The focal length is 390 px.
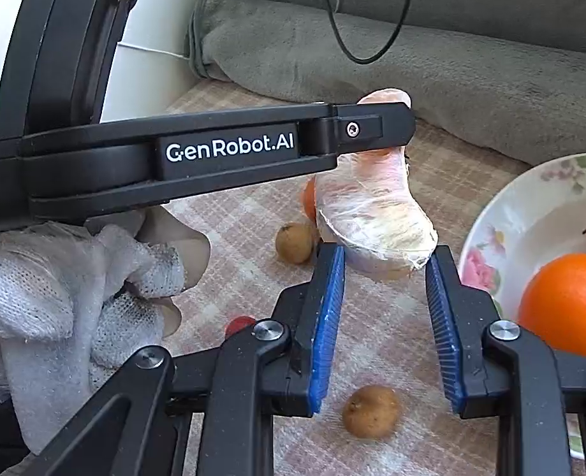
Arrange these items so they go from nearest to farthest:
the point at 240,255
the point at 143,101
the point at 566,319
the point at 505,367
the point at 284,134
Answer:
the point at 505,367 → the point at 284,134 → the point at 566,319 → the point at 240,255 → the point at 143,101

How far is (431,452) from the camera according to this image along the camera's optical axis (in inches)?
6.57

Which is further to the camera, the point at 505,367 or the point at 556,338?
the point at 556,338

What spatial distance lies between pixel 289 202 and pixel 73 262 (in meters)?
0.200

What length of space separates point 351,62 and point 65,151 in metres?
0.259

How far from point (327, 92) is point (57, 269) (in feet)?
0.943

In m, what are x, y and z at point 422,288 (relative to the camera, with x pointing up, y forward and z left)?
(-0.031, 0.219, -0.074)

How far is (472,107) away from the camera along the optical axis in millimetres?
230

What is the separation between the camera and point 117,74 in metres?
0.404

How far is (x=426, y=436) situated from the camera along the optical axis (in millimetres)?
173

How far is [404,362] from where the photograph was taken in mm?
200

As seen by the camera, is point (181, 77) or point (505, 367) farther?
point (181, 77)

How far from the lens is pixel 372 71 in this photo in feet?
0.898

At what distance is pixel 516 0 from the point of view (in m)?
0.190

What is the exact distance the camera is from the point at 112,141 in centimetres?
7.9

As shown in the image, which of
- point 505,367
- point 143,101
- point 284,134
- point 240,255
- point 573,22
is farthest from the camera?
point 143,101

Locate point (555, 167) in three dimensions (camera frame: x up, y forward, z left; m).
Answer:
(0.037, 0.191, -0.153)

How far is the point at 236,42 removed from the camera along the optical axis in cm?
37.9

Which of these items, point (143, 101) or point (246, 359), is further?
point (143, 101)

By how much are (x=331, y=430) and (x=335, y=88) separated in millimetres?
268

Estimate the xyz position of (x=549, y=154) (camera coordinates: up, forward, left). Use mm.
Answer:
(48, 206, -161)

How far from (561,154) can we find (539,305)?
0.398 feet

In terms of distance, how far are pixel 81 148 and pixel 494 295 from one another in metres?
0.185
